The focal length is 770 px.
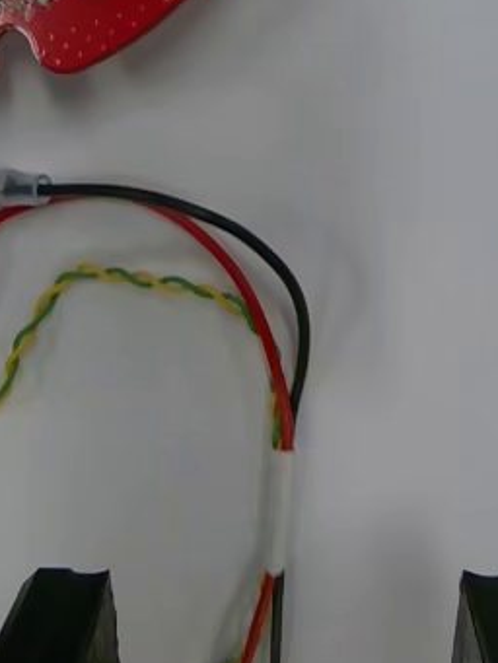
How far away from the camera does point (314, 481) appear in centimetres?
14.2

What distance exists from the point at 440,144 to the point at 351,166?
0.048 ft

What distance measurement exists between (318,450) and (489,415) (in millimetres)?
31

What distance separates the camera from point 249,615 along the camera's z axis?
0.504ft

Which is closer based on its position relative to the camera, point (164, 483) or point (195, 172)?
point (195, 172)

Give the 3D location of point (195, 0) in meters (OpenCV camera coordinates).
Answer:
(-0.008, -0.051, 0.113)

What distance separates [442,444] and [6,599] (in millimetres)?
88

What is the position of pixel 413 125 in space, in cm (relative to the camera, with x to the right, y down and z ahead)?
(2.6, -3.3, 11.8)

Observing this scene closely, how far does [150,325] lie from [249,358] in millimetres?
18

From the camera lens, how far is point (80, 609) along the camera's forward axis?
0.100 m

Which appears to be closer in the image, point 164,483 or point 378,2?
point 378,2

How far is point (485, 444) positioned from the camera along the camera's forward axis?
137mm

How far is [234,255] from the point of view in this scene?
127mm

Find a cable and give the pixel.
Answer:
(281, 504)

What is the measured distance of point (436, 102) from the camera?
11.6cm

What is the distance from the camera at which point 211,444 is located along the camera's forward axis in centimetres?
14.1

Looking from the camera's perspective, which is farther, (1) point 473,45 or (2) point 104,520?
(2) point 104,520

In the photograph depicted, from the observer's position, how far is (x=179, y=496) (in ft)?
0.476
